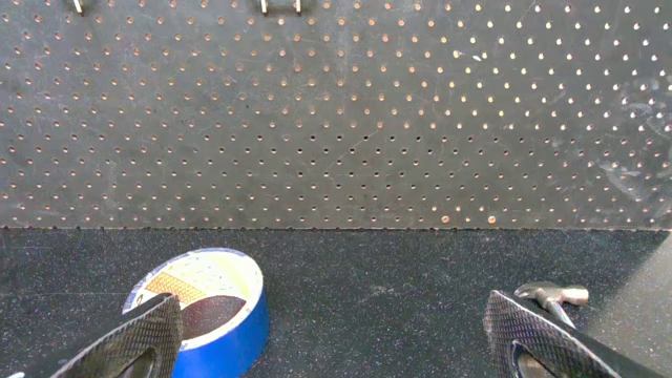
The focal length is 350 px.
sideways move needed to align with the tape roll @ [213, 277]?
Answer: 10.2 centimeters to the left.
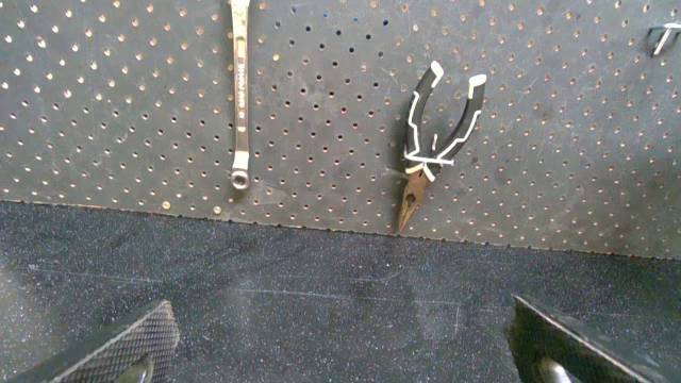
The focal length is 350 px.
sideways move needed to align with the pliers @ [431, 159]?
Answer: 7.3 centimeters to the right.
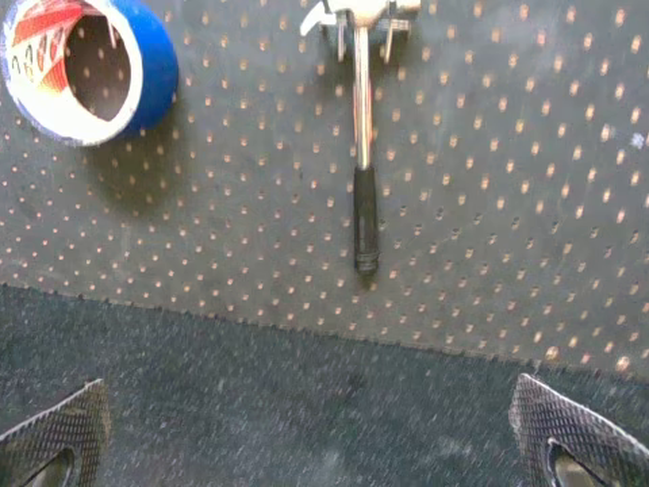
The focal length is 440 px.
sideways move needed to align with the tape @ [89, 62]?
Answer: 16.1 centimeters to the left.
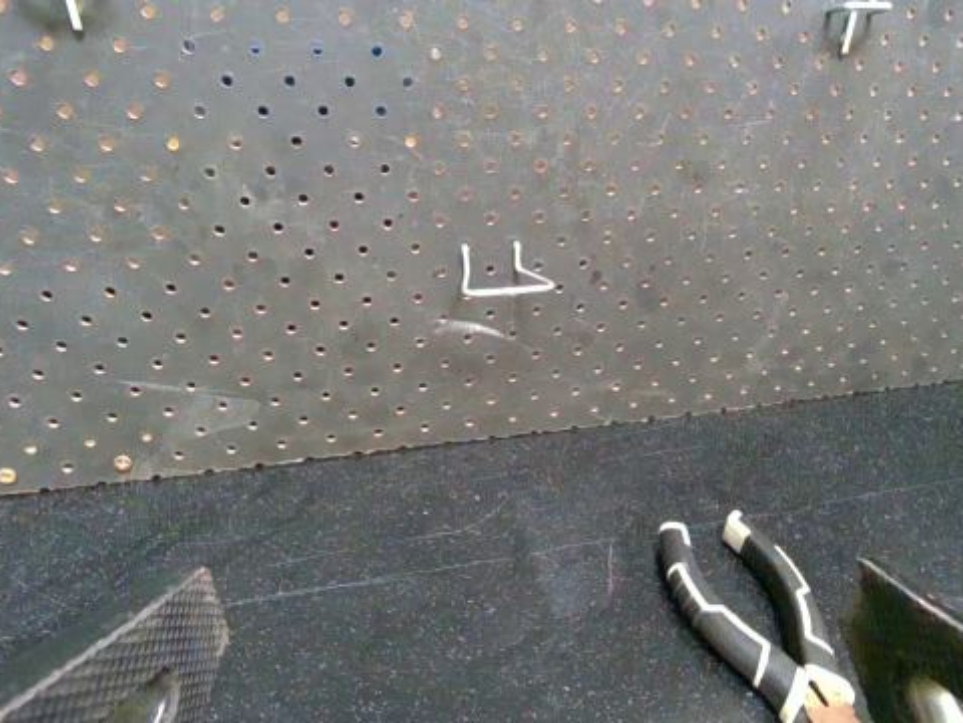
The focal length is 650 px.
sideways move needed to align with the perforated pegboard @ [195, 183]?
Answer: 16.0 centimeters to the left.
